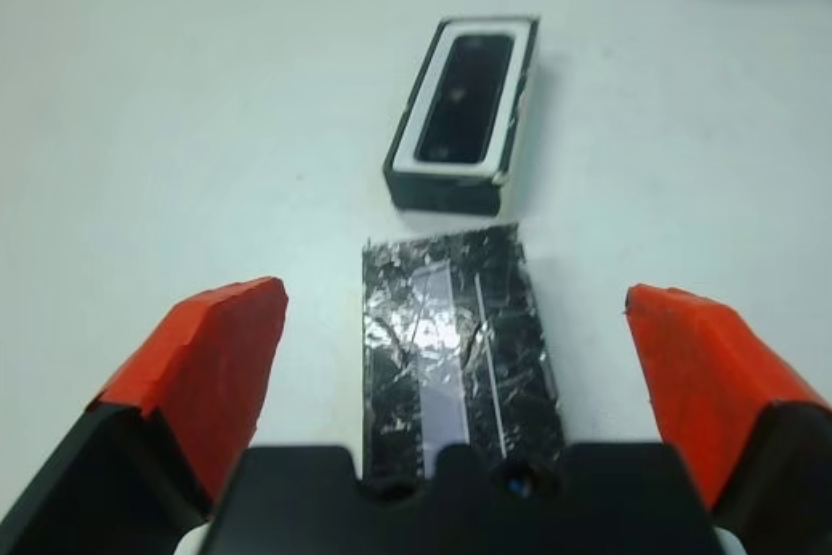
Query: Give the depth of the small shallow box at 454,141 relative to the camera.
Result: 18.8 cm
Query: how wide the small shallow box at 454,141 is?
Result: 4.9 cm
